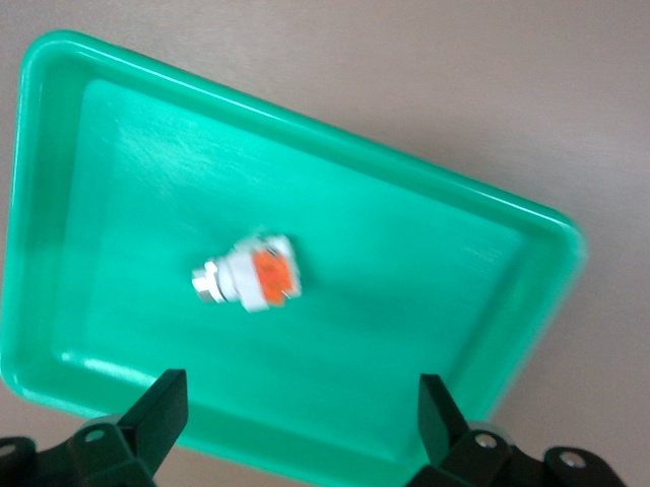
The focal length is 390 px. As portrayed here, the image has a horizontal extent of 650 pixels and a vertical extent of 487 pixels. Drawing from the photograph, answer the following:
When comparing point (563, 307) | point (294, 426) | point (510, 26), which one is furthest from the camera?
point (294, 426)

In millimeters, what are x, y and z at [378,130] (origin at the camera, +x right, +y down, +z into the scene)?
(30, -71, 238)

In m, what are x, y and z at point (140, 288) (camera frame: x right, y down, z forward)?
(-0.132, 0.029, 0.277)

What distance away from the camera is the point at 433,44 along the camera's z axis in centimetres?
22.1

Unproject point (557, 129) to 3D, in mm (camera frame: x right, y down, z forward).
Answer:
(138, -71, 235)

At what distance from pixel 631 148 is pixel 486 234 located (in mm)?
98

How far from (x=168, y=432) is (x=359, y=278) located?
16.1cm

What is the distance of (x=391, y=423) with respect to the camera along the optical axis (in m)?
0.310

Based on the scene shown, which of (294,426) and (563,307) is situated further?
(294,426)

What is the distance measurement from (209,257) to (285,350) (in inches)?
3.47

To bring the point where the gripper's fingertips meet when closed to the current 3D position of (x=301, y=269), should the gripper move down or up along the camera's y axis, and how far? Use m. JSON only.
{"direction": "up", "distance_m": 0.048}

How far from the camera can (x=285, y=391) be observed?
11.90 inches

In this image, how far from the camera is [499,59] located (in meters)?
0.223

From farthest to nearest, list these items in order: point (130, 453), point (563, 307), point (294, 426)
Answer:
1. point (294, 426)
2. point (563, 307)
3. point (130, 453)

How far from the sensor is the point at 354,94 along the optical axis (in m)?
0.231

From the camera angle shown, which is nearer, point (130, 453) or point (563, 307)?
point (130, 453)

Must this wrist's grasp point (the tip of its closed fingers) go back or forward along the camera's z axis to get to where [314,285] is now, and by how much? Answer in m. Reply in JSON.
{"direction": "forward", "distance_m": 0.108}

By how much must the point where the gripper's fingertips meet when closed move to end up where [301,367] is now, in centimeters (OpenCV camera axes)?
(-1.0, 2.8, 13.1)

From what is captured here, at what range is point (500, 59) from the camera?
22.3 cm

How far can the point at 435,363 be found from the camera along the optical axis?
11.44 inches

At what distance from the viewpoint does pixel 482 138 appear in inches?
9.36

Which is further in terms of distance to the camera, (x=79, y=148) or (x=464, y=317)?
(x=464, y=317)

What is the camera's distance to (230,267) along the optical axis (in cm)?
23.9

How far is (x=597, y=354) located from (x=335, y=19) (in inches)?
11.43

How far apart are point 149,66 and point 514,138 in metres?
0.212

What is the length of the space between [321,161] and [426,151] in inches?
2.54

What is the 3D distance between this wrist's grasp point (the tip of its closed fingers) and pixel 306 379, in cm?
14.0
